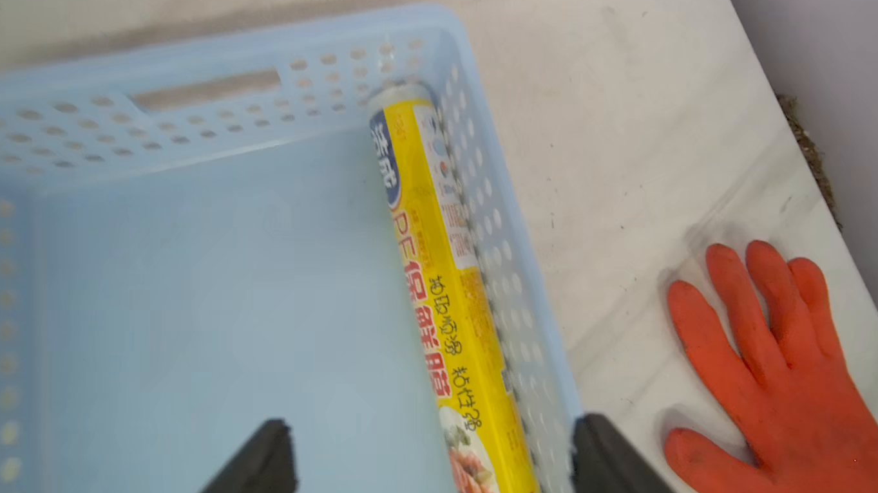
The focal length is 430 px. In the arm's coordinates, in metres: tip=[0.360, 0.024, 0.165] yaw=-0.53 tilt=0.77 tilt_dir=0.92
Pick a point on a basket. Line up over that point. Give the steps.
Basket: at (123, 262)
Spot straight below the gripper: (399, 377)
Gap right in the picture ≈ -0.156 m
Gap up in the picture ≈ 0.055 m
Picture right, in the arm's axes = (cos(yaw), sin(yaw)) = (cos(-0.53), sin(-0.53)) = (0.863, -0.506)
Picture up, in the arm's axes = (-sin(yaw), cos(yaw)) = (0.506, 0.863)
Move = gap right · picture right + gap up · picture up = -0.156 · (0.863, -0.506) + 0.055 · (0.506, 0.863) = (-0.107, 0.126) m
Goal = tip + move = (0.360, 0.024) + (-0.107, 0.126) = (0.253, 0.150) m
Distance to move = √((-0.107)² + 0.126²) = 0.165 m
Lined up already (within 0.02 m)? 0.165 ≥ 0.02, so no
